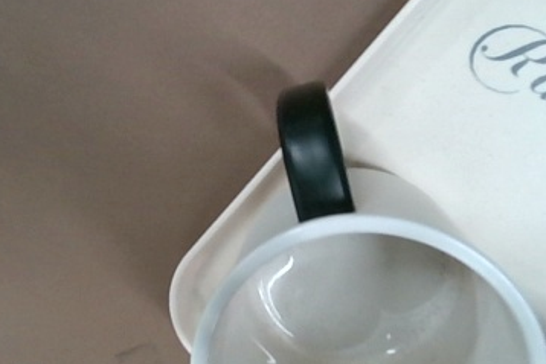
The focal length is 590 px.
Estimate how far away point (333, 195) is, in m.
0.157
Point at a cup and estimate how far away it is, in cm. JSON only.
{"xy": [354, 277], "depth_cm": 23.9}
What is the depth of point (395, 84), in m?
0.221
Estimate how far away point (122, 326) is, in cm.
26.4
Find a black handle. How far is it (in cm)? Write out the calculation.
Pixel: (307, 124)
Endpoints: (284, 157), (341, 145)
Size in the image = √((341 − 284)² + (157 − 145)²) = 58 px
Actual size ≈ 1.5 cm
Depth = focal length × actual size ÷ size in the image = 590 × 1.5 ÷ 58 = 15.3 cm
